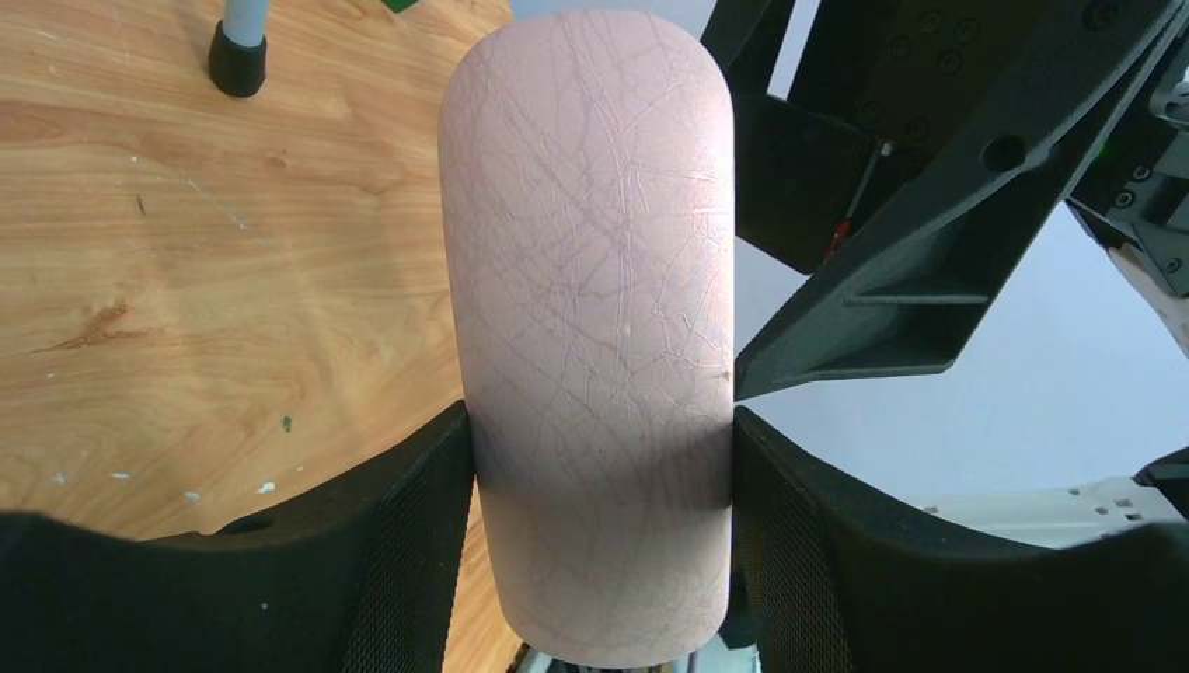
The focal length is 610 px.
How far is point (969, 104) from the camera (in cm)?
15.9
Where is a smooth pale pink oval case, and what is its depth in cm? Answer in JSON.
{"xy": [588, 126], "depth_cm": 11.1}
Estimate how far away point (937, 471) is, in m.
0.654
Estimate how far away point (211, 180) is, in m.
0.227
